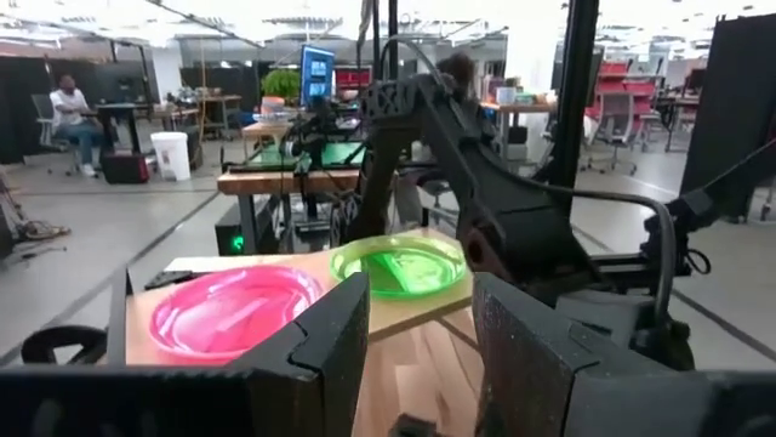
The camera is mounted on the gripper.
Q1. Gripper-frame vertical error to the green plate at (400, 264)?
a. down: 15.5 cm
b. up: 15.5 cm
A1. a

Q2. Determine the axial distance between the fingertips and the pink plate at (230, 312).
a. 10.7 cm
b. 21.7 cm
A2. b

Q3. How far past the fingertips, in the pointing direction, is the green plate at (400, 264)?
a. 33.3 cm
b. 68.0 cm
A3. a

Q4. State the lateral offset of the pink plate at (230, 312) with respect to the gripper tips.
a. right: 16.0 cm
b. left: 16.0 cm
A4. b

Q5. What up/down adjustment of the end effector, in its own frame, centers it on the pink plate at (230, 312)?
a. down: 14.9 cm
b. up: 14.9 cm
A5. a

